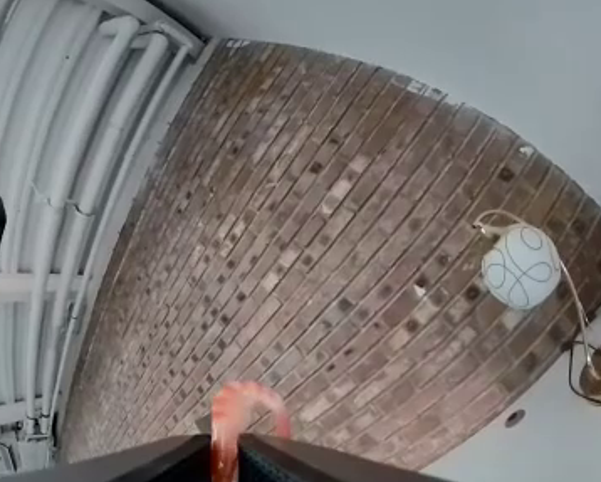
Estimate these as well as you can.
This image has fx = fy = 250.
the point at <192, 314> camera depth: 98.8 centimeters
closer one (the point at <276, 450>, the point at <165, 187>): the point at <276, 450>
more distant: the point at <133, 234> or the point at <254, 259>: the point at <133, 234>
